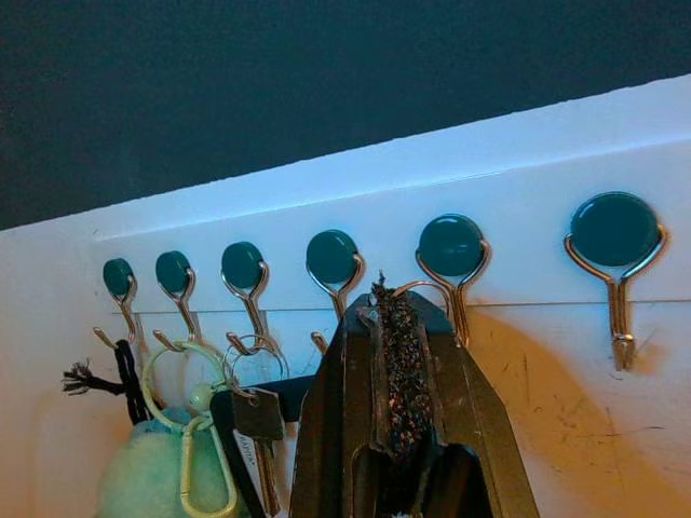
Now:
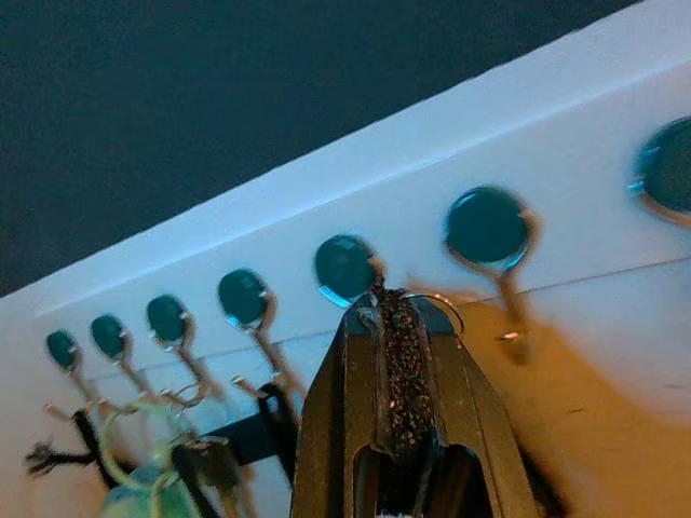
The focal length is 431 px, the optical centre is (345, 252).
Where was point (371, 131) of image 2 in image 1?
[510, 119]
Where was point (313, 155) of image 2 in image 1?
[441, 132]
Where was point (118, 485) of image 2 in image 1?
[148, 419]
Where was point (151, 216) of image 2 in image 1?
[249, 163]
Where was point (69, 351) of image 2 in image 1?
[125, 281]
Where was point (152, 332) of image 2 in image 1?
[222, 277]
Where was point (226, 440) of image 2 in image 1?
[276, 395]
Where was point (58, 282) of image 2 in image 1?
[131, 211]
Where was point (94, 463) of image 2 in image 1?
[124, 395]
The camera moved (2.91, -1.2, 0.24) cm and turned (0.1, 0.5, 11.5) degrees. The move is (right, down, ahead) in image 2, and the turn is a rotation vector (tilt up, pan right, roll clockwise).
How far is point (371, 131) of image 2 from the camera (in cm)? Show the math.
In image 1: (510, 119)
Lens distortion: small
Without the rotation = (510, 119) rotated by (-0.1, -0.5, -11.5) degrees = (476, 90)
Shift in x = 476 - 371 = 105 px
Pixels from centre = 476 - 345 = 131 px
Depth = (focal length · move right - pixels from centre · move ahead) / shift = (431 · 2.91 - 131 · 0.24) / 105 = (1254.21 - 31.44) / 105 = 1222.77 / 105 = 11.6 cm
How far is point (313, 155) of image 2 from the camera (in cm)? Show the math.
In image 1: (441, 132)
Lens distortion: small
Without the rotation = (441, 132) rotated by (-0.1, -0.5, -11.5) degrees = (411, 117)
Shift in x = 411 - 313 = 98 px
Pixels from centre = 411 - 345 = 66 px
Depth = (focal length · move right - pixels from centre · move ahead) / shift = (431 · 2.91 - 66 · 0.24) / 98 = (1254.21 - 15.84) / 98 = 1238.37 / 98 = 12.6 cm
